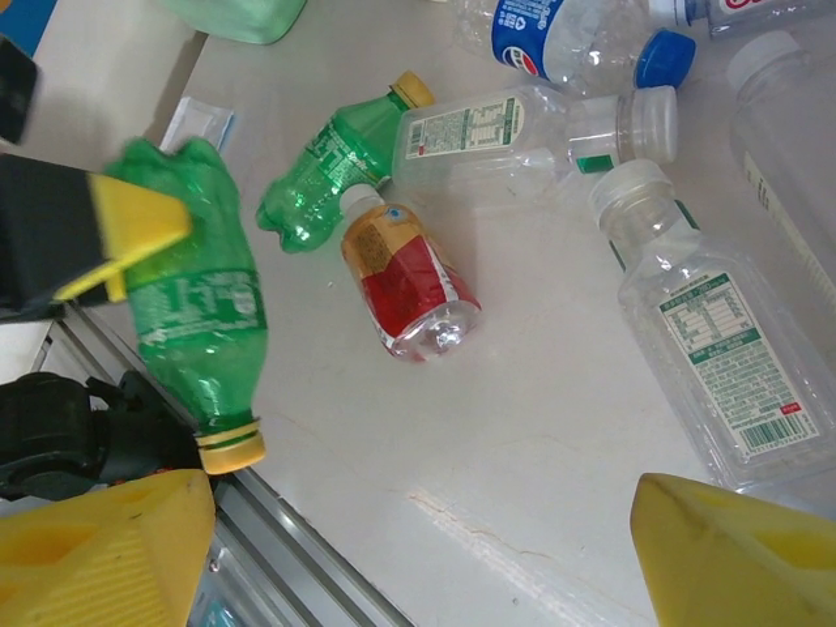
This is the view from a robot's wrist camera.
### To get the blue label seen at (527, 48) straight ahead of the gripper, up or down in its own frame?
up

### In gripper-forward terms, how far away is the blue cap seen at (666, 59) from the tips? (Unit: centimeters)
about 23.9 centimeters

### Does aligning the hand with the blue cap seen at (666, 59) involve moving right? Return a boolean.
true

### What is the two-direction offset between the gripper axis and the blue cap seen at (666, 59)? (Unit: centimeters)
right by 13.2 centimeters; up by 7.1 centimeters

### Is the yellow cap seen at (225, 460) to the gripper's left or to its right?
left

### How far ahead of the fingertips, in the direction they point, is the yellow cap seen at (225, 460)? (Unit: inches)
about 4.6 inches

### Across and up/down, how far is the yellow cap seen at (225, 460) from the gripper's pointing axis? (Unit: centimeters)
left by 9.3 centimeters; down by 9.9 centimeters

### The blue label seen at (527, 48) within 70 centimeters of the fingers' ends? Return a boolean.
true

